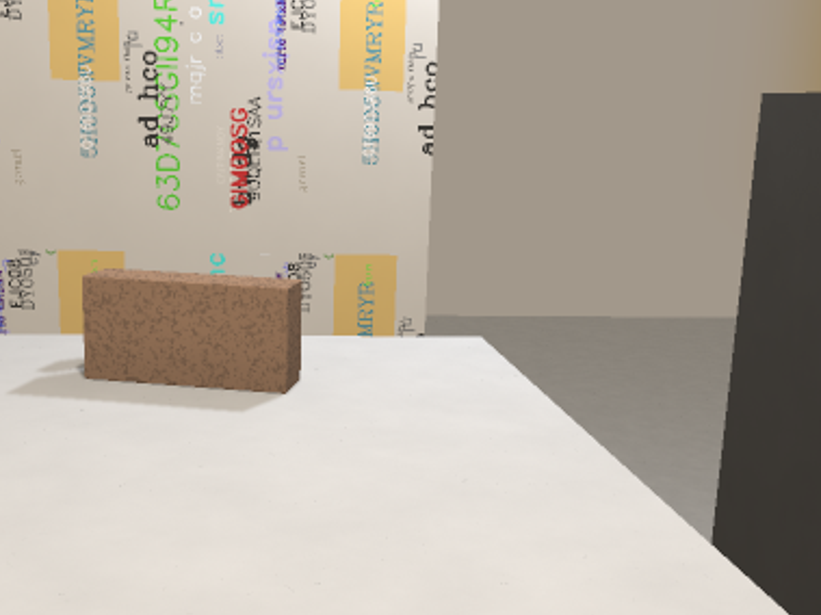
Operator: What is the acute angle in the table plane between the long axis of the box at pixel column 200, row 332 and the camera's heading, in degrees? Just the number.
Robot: 82
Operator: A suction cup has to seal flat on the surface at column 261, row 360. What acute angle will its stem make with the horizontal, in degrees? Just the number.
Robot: 0
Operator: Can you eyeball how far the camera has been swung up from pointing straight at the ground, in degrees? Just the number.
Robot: 80
